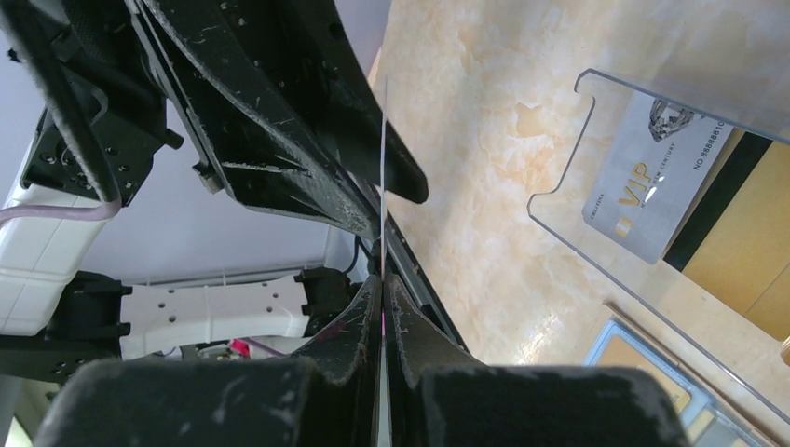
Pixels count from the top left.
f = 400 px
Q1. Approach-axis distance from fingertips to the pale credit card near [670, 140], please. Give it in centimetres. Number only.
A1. 9.3

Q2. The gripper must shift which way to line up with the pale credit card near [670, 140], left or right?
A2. right

